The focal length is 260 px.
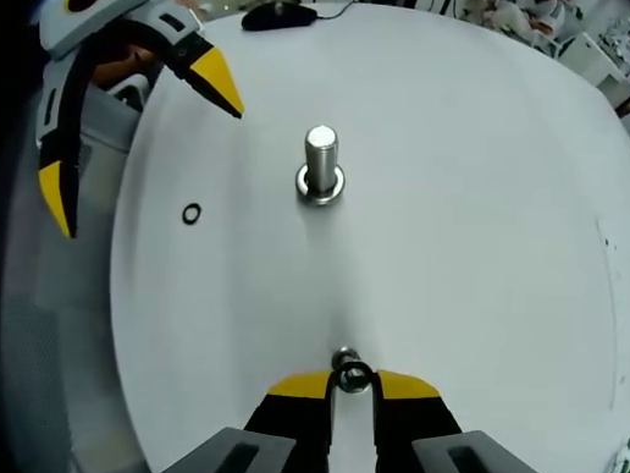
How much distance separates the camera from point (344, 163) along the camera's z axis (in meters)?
0.208

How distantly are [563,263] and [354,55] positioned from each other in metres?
0.336

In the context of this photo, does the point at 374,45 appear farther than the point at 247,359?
Yes

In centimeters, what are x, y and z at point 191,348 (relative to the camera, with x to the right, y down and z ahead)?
(-9.6, 8.2, 16.7)

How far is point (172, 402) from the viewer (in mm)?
154

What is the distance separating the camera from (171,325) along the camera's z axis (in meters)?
0.172

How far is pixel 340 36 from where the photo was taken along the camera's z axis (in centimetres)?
27.6

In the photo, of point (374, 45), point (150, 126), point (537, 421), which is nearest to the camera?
point (537, 421)

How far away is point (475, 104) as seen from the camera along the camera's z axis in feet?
0.775

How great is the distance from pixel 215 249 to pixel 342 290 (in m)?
0.100

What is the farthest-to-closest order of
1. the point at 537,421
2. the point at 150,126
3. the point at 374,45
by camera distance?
the point at 374,45
the point at 150,126
the point at 537,421

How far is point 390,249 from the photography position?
0.185m

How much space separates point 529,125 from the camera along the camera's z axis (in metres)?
0.232

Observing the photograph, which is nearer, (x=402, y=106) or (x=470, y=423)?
(x=470, y=423)

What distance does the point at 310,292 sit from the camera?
178 millimetres

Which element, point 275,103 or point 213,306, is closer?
point 213,306

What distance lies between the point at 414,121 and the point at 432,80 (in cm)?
9.0

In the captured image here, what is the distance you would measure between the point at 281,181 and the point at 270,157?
1.07 inches

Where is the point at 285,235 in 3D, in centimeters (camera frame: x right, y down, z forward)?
(-2.2, -0.1, 19.1)

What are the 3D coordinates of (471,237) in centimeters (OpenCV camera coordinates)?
(12.9, -0.1, 18.6)

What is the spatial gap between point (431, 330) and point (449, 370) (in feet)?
0.121

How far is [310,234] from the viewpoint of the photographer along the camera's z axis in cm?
19.0

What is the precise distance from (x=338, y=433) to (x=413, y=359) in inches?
3.05
